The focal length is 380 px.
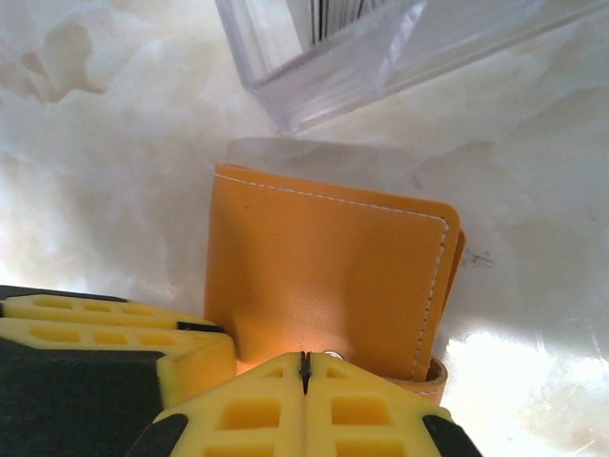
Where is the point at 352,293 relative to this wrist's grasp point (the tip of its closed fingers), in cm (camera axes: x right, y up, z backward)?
(1.2, 1.9, -0.9)

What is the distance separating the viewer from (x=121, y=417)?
8.0 centimetres

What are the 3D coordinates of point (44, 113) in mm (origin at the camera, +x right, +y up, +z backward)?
(-109, 50, -155)

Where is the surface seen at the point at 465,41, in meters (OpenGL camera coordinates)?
(0.041, 0.048, -0.094)

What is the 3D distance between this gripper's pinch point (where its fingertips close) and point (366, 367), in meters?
0.021

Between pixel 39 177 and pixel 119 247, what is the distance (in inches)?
2.04

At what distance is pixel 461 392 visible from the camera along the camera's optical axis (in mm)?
115

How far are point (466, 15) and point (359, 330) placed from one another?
0.086 metres

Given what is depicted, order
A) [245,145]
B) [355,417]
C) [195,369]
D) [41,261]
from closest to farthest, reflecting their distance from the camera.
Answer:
[355,417]
[195,369]
[245,145]
[41,261]

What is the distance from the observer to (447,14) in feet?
0.308

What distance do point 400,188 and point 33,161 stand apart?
0.159 meters

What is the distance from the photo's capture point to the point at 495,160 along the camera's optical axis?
0.097 metres

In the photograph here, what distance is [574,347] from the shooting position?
0.329 ft

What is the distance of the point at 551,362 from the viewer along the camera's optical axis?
103 millimetres

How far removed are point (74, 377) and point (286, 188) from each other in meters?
0.066

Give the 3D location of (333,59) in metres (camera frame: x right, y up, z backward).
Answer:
(0.005, 0.031, -0.066)

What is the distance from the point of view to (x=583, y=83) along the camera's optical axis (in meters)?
0.087

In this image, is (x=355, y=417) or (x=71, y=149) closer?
(x=355, y=417)

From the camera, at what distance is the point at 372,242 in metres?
0.097

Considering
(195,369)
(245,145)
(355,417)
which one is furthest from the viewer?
(245,145)

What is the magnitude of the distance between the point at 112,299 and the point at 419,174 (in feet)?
0.356

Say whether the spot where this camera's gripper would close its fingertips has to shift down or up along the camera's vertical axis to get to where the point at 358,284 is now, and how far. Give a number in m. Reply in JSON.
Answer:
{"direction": "up", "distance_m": 0.021}

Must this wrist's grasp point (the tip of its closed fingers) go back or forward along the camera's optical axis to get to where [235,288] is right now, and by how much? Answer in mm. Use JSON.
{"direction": "forward", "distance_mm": 26}

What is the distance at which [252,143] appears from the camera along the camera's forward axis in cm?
12.2

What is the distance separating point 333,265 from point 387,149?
0.119 ft

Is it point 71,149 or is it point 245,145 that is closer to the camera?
point 245,145
